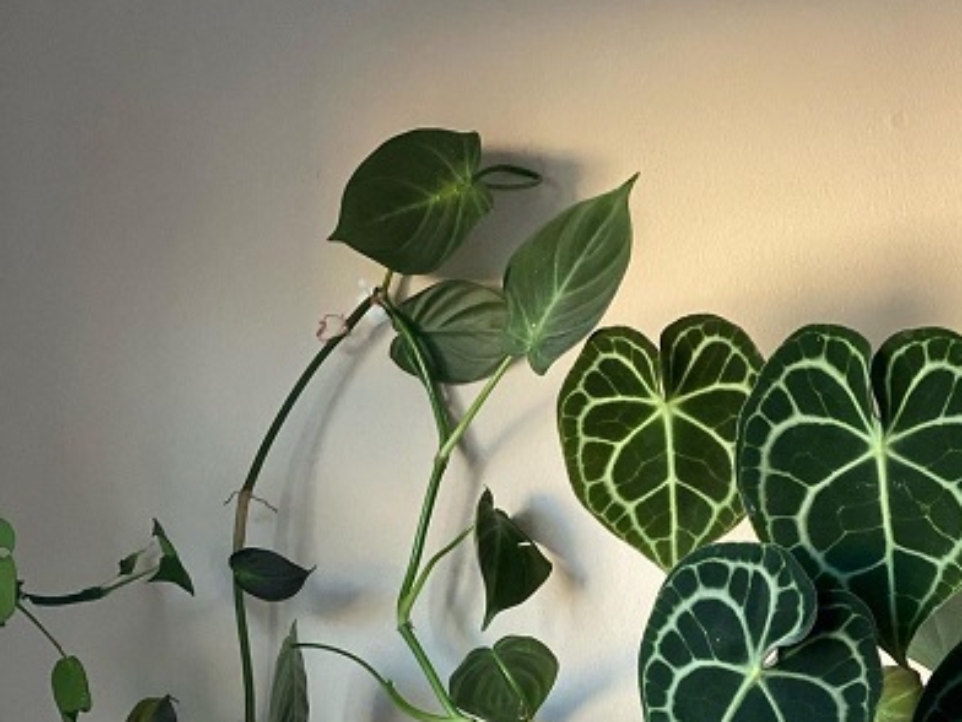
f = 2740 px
Measured along its longest side, the dark green leaf near x=568, y=278 is about 0.11m.
Measured from the camera, the dark green leaf near x=568, y=278 is 1.41m away.
